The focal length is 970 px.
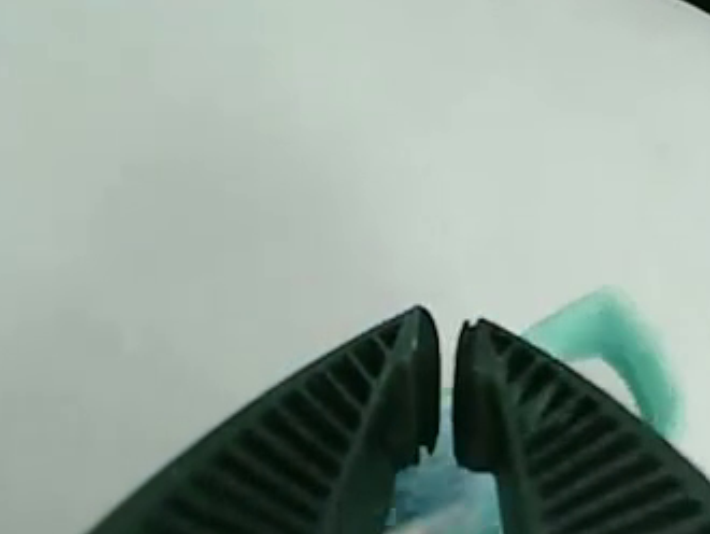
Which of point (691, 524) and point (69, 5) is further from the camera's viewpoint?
point (69, 5)

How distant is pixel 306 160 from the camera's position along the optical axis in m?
0.348

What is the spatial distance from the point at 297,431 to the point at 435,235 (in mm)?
227

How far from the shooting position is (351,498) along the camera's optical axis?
105 mm

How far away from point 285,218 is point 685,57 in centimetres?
15.8

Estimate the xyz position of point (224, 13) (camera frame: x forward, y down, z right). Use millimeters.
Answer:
(366, -95, -49)

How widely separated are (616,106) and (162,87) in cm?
16.5

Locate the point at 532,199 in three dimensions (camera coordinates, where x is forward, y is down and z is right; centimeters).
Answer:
(33.6, -2.3, 6.2)

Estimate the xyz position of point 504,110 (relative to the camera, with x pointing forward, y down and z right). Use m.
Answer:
(0.348, -0.056, 0.054)

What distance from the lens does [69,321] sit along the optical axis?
13.21 inches

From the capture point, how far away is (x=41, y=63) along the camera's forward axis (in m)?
0.362

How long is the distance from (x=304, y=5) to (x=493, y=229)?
114 millimetres

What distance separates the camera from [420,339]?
0.132m

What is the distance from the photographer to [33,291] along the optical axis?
340 millimetres

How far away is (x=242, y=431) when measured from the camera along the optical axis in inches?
4.39

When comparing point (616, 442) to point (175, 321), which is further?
point (175, 321)

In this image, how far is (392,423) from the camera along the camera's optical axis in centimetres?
12.1

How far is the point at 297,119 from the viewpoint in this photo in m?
0.353

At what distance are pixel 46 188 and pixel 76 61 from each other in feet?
0.160

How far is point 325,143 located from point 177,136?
0.053 metres

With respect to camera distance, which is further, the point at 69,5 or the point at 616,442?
the point at 69,5
